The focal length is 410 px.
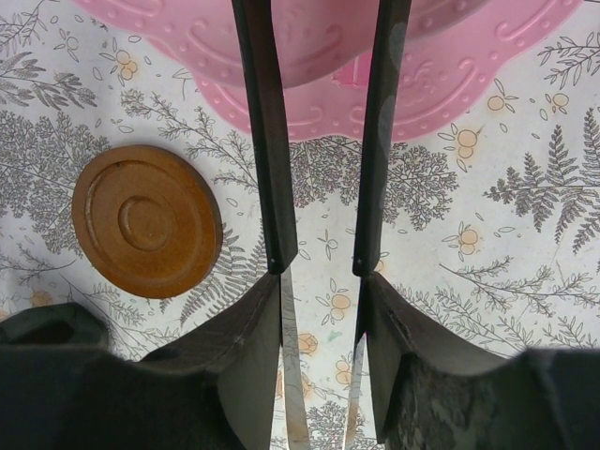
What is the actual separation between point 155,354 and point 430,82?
0.20 m

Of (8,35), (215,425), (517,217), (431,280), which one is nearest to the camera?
(215,425)

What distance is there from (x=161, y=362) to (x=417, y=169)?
205 mm

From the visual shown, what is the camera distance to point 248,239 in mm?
281

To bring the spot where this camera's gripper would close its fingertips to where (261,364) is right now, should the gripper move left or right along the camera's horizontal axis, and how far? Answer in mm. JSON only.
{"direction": "left", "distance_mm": 18}

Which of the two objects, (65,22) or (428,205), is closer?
(428,205)

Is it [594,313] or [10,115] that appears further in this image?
[10,115]

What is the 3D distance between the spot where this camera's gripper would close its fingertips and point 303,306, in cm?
14.1

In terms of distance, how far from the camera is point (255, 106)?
108mm

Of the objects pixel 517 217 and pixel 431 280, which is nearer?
pixel 517 217

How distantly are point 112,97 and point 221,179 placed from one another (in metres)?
0.09

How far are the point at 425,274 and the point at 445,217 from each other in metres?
0.04

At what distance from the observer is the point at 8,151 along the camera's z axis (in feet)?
1.01

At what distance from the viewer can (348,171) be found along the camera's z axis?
0.25m

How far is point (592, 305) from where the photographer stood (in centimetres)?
23.7

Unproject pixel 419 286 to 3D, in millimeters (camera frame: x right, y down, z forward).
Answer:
(79, 40, 261)

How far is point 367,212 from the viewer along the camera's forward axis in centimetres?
11.5

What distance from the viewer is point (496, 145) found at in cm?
22.7

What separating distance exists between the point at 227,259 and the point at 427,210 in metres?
0.14

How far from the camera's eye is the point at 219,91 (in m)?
0.24

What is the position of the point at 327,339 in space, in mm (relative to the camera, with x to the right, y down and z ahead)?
(20, 82, 288)

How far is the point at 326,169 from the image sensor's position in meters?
0.26

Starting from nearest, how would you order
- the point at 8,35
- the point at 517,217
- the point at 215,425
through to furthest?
the point at 215,425
the point at 517,217
the point at 8,35

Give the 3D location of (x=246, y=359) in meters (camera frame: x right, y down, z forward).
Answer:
(-0.010, 0.025, 0.077)

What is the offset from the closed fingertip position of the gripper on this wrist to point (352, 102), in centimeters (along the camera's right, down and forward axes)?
(2.1, -9.0, 8.2)

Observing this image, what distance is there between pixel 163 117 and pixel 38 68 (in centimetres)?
9.5

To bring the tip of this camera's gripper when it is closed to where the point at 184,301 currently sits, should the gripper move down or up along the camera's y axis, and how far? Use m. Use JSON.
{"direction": "down", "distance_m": 0.037}
